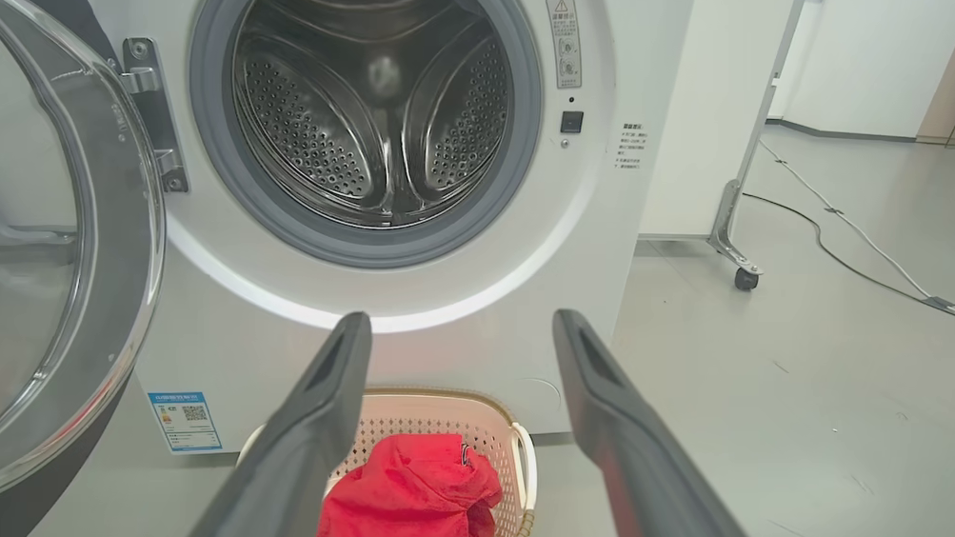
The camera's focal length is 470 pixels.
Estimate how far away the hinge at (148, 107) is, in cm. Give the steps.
Actual size ≈ 13.5 cm
Opposite edges: (132, 38), (168, 191)
Size in pixels = √((168 − 132)² + (191 − 38)²) = 157 px
Depth = focal length × actual size ÷ size in pixels = 470 × 13.5 ÷ 157 = 40.4 cm
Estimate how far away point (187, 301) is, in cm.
49.4
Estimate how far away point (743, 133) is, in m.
1.120
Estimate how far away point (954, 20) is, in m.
2.528
